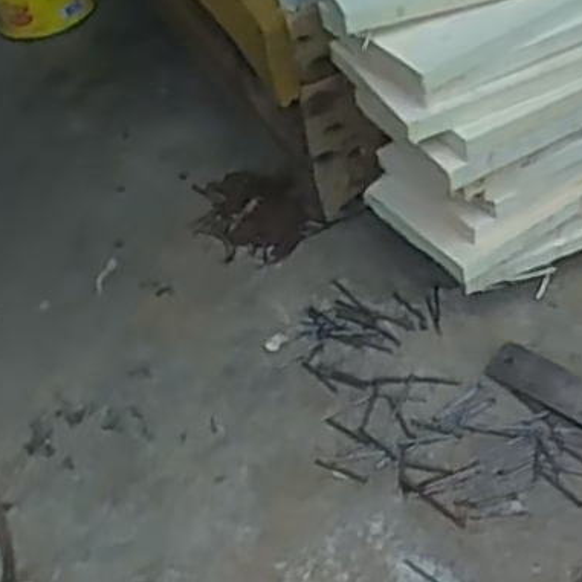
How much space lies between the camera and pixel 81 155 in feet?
3.79

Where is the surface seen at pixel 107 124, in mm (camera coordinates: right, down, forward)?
(-214, -197, 1174)

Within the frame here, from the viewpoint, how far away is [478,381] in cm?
83.5

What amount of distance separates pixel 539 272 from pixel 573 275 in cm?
4.3

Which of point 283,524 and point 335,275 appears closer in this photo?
point 283,524

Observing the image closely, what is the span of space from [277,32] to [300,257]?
0.23 m

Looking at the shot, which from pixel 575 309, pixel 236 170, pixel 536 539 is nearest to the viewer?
pixel 536 539

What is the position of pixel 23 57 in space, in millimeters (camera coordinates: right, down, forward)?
(-388, -343, 1465)

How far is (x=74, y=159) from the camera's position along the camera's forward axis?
1.15 metres

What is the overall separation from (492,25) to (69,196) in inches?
22.39

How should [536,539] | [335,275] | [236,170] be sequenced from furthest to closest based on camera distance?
[236,170] → [335,275] → [536,539]

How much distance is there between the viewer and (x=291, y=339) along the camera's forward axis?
91.1cm

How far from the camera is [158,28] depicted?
1359mm

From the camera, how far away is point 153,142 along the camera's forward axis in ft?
3.72

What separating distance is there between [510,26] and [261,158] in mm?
412

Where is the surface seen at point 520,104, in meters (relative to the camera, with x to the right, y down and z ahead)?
(0.175, -0.143, 0.732)

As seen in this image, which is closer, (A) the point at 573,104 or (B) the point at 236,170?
(A) the point at 573,104

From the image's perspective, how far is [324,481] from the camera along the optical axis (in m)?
0.81

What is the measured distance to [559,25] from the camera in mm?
717

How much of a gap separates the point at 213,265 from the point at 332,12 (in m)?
0.33

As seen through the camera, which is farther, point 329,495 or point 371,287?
point 371,287

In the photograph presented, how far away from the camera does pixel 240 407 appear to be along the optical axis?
2.859 ft

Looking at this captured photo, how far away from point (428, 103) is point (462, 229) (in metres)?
0.13
